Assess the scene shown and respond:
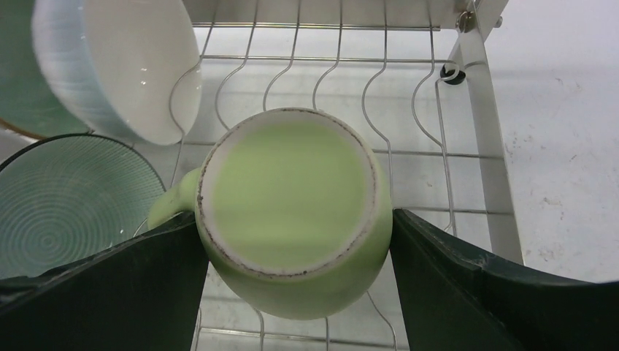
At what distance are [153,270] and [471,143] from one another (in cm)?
27.0

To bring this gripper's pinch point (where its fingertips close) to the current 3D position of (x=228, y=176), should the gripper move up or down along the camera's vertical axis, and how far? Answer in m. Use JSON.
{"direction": "up", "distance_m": 0.018}

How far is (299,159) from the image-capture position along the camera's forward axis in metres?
0.099

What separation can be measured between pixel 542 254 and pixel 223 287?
24.2 centimetres

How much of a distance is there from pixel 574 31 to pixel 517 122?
5.45 inches

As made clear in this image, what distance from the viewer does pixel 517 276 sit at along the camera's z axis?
0.069 metres

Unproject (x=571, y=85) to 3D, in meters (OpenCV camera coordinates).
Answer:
(0.250, -0.085, 0.296)

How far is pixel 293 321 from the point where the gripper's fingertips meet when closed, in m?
0.116

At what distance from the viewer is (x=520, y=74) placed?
304 millimetres

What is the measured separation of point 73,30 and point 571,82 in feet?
1.294

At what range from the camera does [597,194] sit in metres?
0.253

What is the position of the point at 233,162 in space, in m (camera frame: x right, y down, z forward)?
(-0.023, -0.004, 0.099)

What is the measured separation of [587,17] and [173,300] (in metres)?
0.455

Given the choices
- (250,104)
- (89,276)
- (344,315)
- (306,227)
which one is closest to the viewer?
(89,276)

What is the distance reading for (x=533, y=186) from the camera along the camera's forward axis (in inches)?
10.16

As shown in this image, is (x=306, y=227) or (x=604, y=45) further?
(x=604, y=45)

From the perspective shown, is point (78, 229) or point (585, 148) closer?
point (78, 229)

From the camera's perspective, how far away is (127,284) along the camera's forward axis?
7.5 centimetres

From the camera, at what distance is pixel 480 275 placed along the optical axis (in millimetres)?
73

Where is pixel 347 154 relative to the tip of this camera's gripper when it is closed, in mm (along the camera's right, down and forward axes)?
(16, -25, -50)

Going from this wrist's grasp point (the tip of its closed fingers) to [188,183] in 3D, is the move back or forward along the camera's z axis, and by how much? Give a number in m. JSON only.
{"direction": "back", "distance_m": 0.043}

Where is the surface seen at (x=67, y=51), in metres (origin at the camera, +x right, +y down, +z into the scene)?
(-0.121, -0.062, 0.158)

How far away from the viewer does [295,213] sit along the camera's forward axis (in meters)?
0.093

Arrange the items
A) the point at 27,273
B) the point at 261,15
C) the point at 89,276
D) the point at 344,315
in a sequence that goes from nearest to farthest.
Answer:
the point at 89,276 < the point at 27,273 < the point at 344,315 < the point at 261,15

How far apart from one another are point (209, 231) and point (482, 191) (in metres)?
0.240

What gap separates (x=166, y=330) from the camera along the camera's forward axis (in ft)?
0.319

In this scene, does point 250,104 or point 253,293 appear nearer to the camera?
point 253,293
